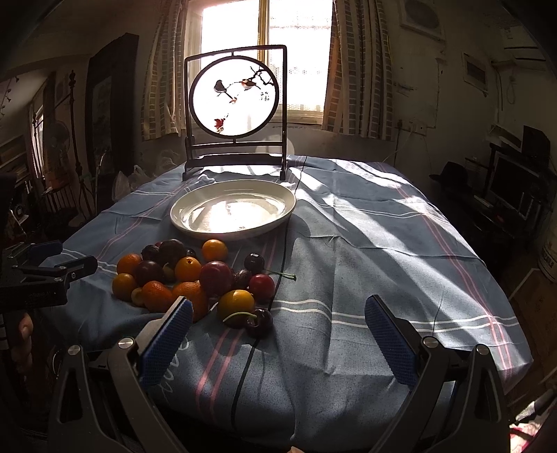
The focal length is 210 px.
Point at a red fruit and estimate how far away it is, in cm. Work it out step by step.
Pixel: (261, 285)
Endpoints: (248, 286), (274, 286)
Apparent span = 274 - 248 = 26 px
True span ≈ 3.0 cm
Depth = focal length × true span / apparent span = 210 × 3.0 / 26 = 24.2 cm
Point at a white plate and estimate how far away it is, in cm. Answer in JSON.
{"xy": [235, 209], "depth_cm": 44.5}
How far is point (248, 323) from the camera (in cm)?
19.4
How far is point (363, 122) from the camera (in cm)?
101.6
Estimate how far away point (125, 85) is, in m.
1.051
